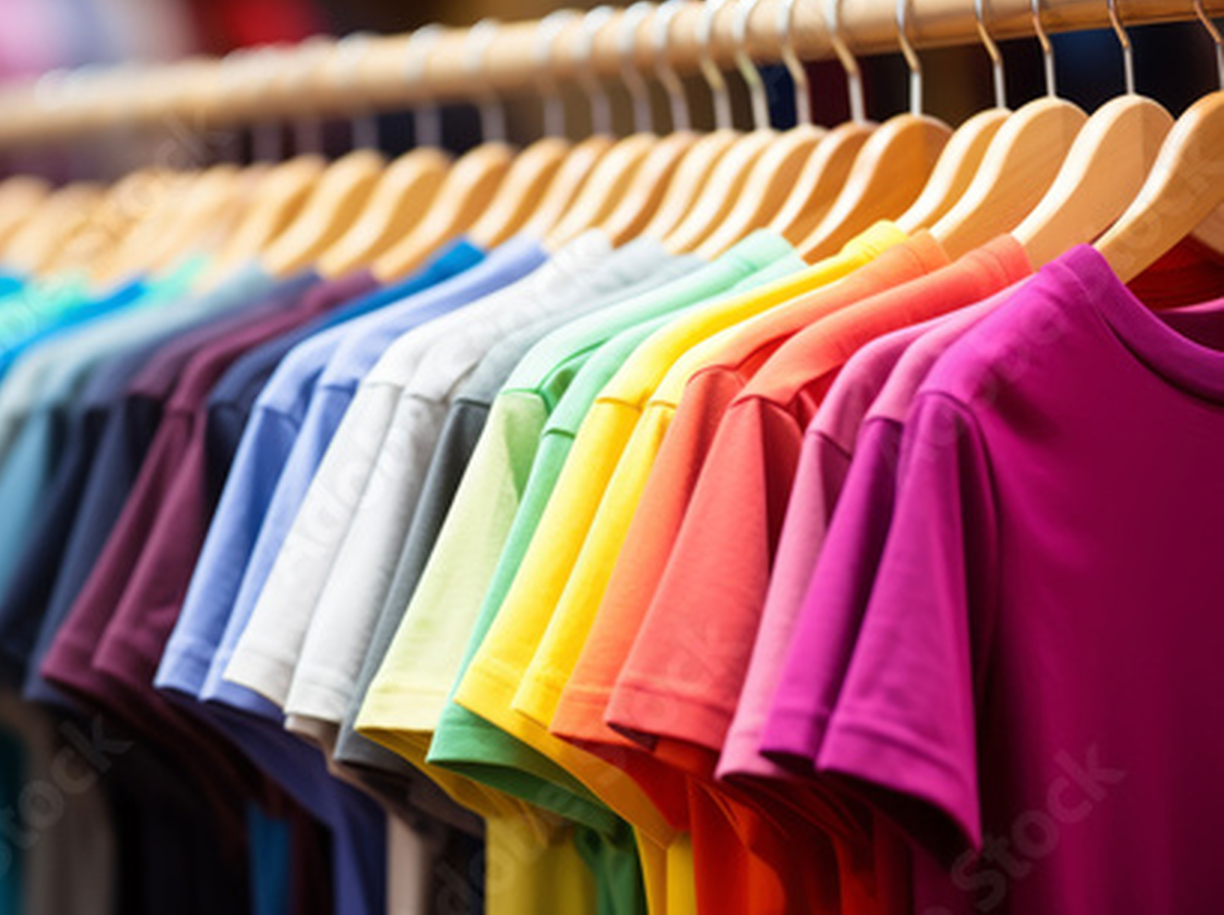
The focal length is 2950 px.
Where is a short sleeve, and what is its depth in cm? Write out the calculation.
Pixel: (926, 638)
Endpoints: (908, 829), (950, 399)
Span in the image = √((950 - 908)² + (829 - 399)²) = 432 px
True span ≈ 17.7 cm
Distance = focal length · true span / span in the image = 2950 · 17.7 / 432 = 120.9 cm
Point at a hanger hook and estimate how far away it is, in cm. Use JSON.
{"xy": [1114, 7], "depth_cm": 142.0}
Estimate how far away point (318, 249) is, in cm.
187.8
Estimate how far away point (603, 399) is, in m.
1.384
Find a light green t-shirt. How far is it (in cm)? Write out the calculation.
Pixel: (489, 533)
Endpoints: (405, 755), (740, 246)
Span in the image = √((740 - 405)² + (755 - 246)²) = 609 px
True span ≈ 29.5 cm
Distance = focal length · true span / span in the image = 2950 · 29.5 / 609 = 142.9 cm
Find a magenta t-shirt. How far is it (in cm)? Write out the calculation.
Pixel: (833, 554)
Endpoints: (755, 769), (917, 327)
Span in the image = √((917 - 755)² + (769 - 327)²) = 471 px
True span ≈ 19.7 cm
Distance = focal length · true span / span in the image = 2950 · 19.7 / 471 = 123.4 cm
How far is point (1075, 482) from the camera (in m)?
1.284
